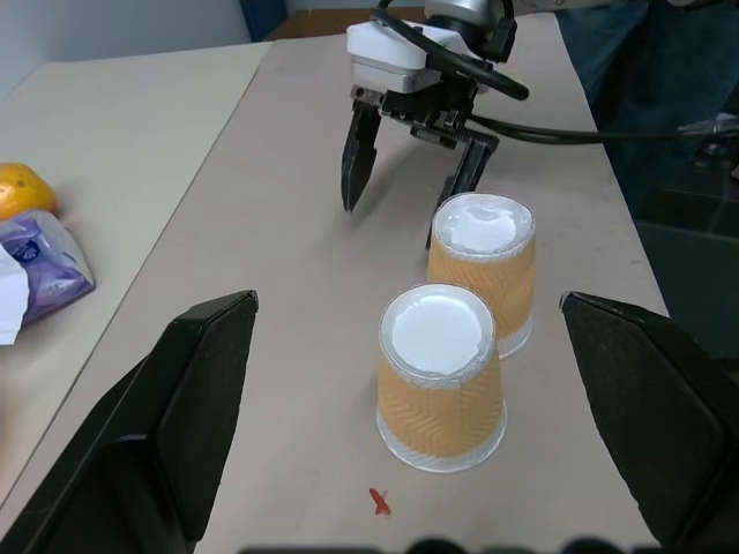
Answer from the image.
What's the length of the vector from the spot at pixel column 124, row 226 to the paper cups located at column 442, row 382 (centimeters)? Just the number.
35
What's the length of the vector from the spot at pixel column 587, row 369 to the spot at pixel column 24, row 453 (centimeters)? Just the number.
32
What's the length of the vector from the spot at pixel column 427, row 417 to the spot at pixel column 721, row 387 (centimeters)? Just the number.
15
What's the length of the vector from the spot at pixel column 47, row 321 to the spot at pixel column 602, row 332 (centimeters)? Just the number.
39
